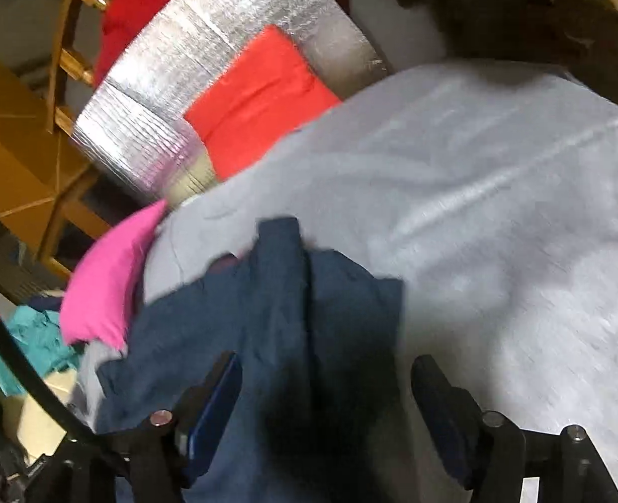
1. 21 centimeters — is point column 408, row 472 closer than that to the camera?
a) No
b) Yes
b
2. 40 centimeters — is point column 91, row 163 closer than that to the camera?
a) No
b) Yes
a
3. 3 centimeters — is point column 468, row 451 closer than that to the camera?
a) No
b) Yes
a
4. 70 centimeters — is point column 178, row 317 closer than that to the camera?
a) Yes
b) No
a
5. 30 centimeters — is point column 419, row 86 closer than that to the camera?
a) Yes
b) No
b
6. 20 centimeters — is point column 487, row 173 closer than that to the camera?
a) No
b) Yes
a
